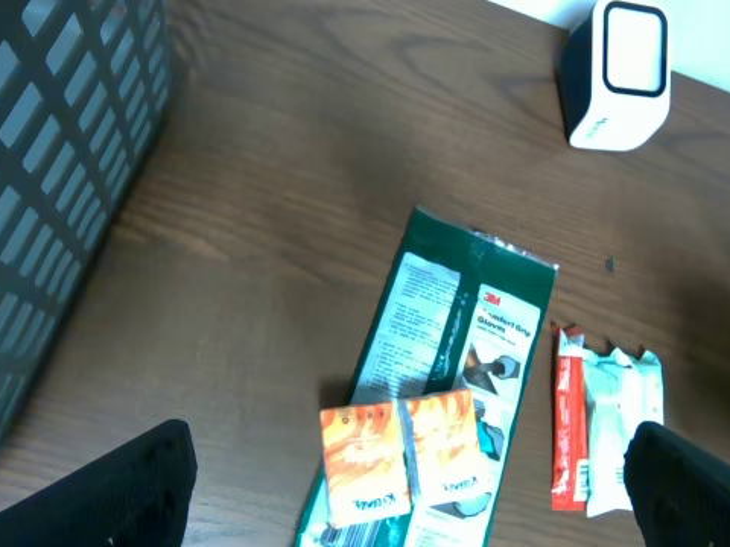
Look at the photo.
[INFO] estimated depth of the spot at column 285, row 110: 0.44 m
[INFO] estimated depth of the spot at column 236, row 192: 0.41 m
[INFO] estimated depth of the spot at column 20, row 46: 0.20 m
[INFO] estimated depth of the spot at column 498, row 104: 0.48 m
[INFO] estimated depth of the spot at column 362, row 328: 0.40 m
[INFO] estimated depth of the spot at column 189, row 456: 0.10 m
